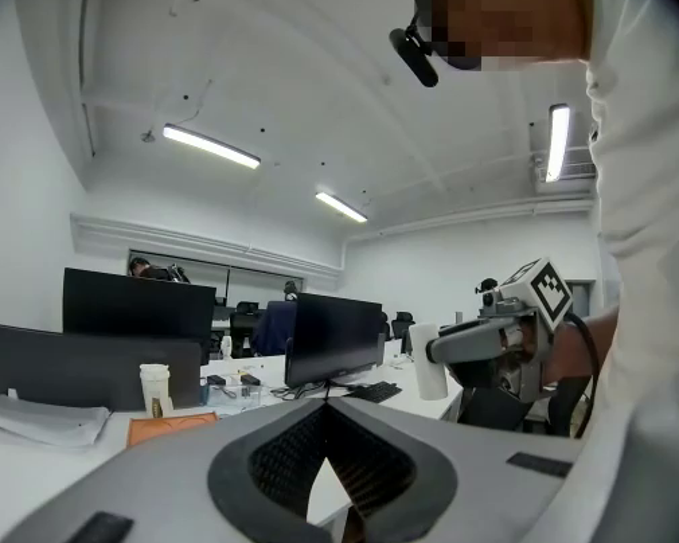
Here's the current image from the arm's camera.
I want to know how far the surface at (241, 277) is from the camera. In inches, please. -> 148.1 inches
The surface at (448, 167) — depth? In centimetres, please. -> 294.2 centimetres
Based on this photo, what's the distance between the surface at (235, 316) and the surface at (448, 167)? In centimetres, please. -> 389.6 centimetres
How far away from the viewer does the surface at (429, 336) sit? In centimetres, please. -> 20.9 centimetres
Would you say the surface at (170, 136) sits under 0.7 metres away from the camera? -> No
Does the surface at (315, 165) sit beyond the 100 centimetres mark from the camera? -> Yes
